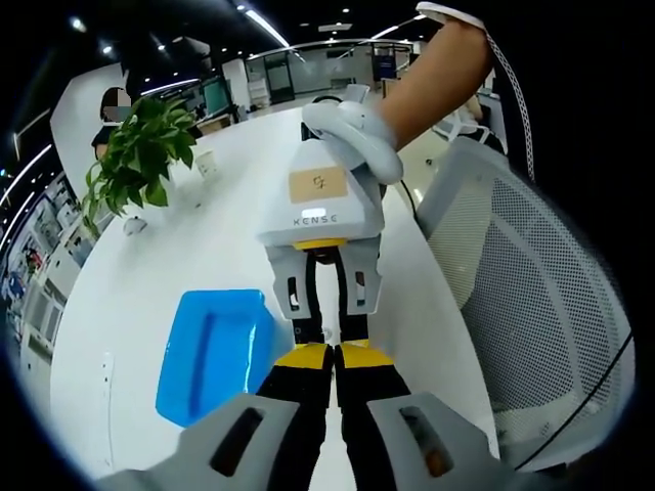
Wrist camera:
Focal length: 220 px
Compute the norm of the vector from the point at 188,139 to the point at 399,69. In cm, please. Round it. Approximately 551 centimeters.
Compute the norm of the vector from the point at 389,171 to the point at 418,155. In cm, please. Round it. Approximately 244 centimeters.
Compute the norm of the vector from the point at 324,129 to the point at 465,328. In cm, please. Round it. Approximately 25 centimeters.
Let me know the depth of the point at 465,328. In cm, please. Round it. Approximately 21 centimeters.
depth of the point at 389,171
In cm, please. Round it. Approximately 10 centimeters.
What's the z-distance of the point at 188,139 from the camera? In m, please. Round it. Approximately 0.42 meters.
